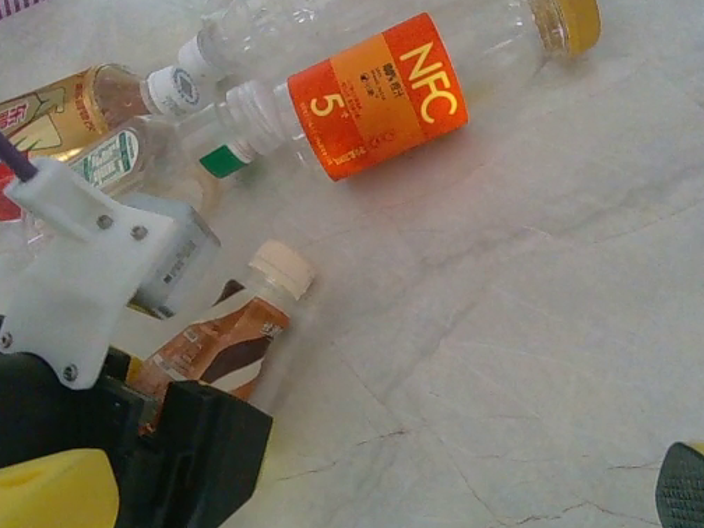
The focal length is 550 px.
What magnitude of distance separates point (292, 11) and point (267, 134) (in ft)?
0.240

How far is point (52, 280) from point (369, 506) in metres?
0.161

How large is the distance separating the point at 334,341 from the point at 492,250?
9.2cm

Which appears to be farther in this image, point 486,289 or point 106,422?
point 486,289

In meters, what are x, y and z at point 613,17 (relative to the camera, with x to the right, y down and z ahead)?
(0.138, -0.130, 0.282)

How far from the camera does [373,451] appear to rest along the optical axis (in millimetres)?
253

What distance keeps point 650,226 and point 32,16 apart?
1.889 feet

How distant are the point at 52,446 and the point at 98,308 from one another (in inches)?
1.87

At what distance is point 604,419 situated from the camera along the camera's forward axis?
8.60 inches

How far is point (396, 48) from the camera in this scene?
0.255 meters

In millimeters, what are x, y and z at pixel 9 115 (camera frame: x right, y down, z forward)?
(-219, -95, 359)

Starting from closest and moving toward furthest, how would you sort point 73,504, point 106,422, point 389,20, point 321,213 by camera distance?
point 73,504 → point 106,422 → point 321,213 → point 389,20

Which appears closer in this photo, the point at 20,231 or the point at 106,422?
the point at 106,422

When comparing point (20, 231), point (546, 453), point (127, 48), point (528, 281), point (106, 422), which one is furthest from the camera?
point (127, 48)

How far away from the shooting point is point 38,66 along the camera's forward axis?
50.0cm

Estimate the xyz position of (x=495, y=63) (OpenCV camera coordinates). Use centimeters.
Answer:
(7.5, -10.5, 28.5)

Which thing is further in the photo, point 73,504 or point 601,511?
point 601,511

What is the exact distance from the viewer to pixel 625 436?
0.699 ft

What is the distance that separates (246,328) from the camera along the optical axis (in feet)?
0.879

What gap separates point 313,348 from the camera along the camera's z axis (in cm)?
28.6

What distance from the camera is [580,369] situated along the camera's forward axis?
22.9 centimetres

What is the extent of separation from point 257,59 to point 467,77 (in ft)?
0.478

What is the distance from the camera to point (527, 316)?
24.6 cm
